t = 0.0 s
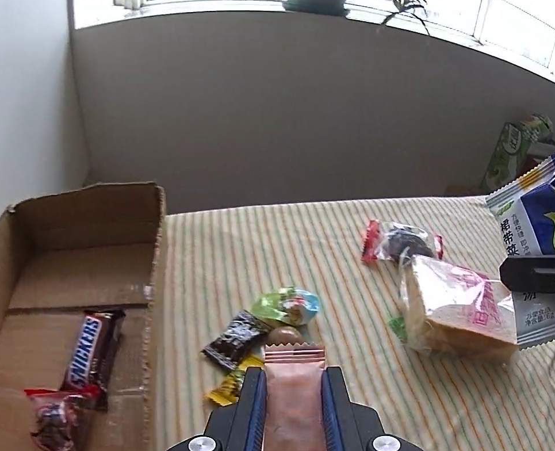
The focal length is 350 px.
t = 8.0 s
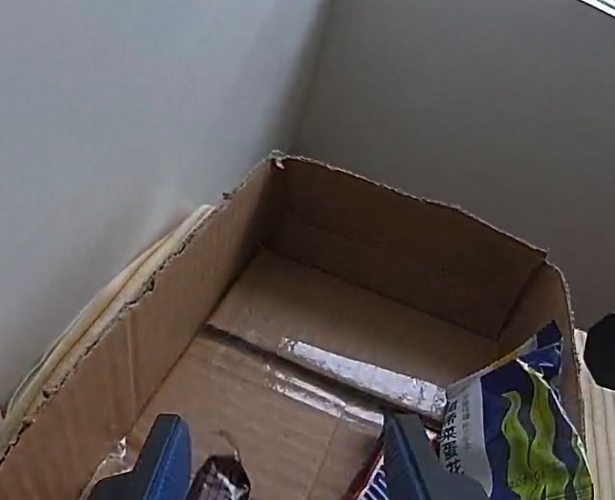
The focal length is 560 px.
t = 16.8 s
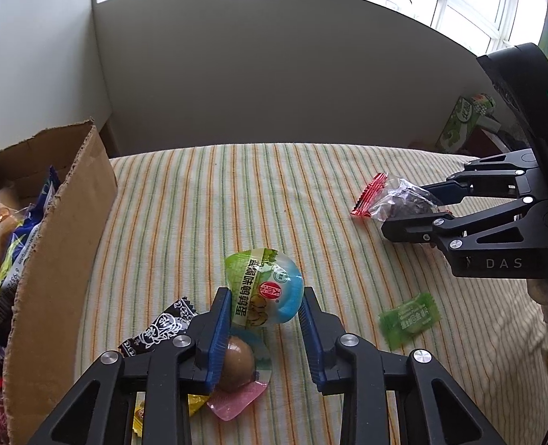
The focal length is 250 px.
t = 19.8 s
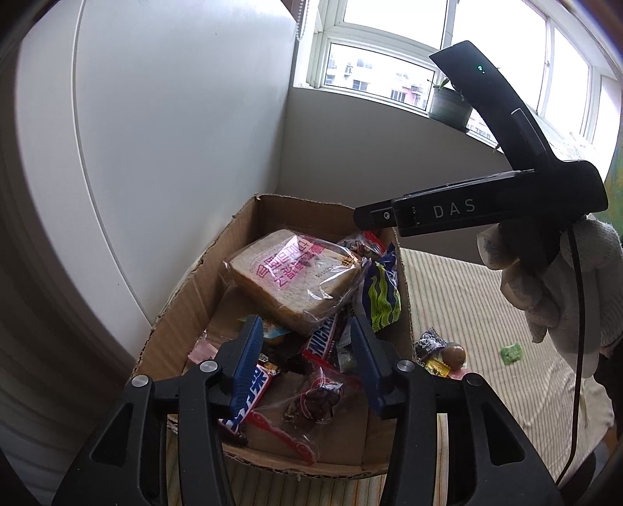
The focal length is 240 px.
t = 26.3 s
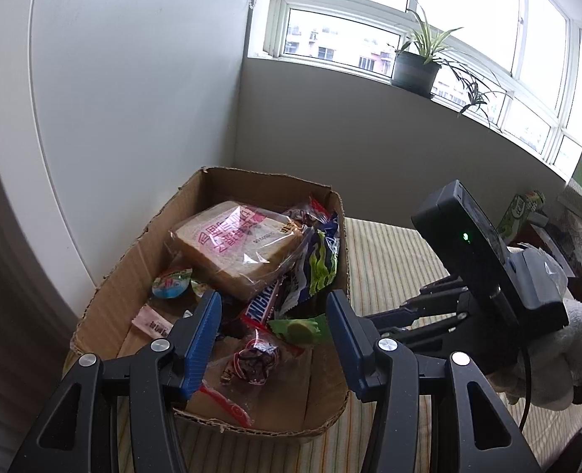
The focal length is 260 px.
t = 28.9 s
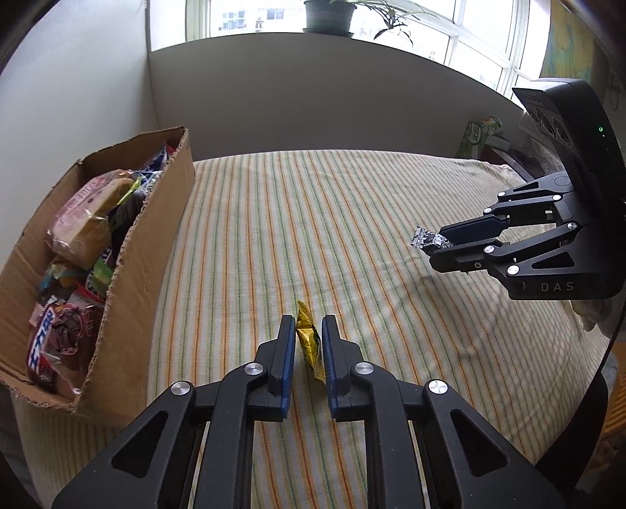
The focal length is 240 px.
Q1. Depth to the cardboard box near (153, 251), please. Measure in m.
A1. 0.134 m.

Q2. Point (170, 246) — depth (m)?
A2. 0.170 m.

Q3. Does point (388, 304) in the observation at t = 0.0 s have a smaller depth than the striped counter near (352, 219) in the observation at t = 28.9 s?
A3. No.

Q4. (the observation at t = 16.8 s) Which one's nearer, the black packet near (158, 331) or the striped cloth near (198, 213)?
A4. The black packet.

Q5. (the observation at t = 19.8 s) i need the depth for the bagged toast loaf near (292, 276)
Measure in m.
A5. 0.199 m.

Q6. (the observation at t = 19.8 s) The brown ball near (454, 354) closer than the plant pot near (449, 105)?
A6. Yes.

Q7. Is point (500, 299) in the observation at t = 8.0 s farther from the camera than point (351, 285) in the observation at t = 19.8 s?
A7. Yes.

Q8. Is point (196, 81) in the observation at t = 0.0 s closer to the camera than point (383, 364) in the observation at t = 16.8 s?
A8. No.

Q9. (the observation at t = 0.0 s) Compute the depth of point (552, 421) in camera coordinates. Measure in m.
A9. 0.190 m.

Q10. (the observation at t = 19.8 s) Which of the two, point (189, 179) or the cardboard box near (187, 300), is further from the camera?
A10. Point (189, 179).

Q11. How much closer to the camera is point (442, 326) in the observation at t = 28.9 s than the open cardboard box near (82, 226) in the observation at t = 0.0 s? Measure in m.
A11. 0.158 m.

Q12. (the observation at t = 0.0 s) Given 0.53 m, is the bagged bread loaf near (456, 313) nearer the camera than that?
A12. Yes.

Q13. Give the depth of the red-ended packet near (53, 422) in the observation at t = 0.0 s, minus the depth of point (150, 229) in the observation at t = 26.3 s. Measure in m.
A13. -0.054 m.

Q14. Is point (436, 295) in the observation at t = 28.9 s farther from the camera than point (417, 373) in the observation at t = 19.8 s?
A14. Yes.

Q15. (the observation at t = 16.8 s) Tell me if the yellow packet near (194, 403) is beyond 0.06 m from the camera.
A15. Yes.

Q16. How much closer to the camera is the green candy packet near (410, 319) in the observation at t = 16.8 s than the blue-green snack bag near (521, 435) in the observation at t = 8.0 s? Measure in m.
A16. 0.061 m.

